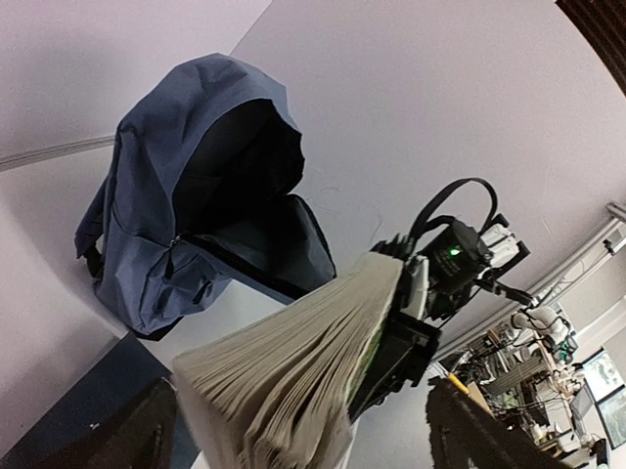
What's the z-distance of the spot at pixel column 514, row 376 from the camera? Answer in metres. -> 2.480
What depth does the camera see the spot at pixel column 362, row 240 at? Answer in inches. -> 35.1
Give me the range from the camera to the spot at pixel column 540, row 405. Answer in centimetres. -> 223.0
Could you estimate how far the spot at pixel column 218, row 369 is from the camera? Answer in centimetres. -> 10.7
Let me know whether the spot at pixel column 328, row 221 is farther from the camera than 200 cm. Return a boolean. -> false
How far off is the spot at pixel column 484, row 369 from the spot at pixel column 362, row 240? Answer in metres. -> 2.827
